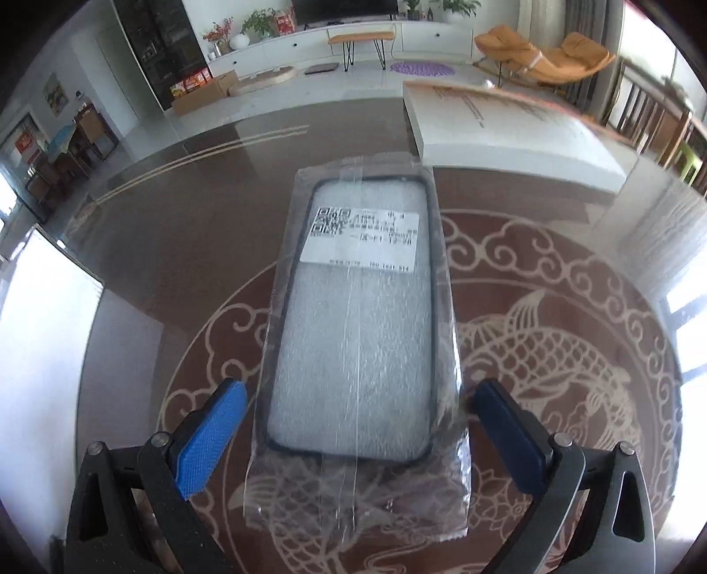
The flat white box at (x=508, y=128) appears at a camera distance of 156 millimetres.
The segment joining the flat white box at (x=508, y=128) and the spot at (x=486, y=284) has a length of 138 millimetres.
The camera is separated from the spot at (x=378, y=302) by 118 millimetres.
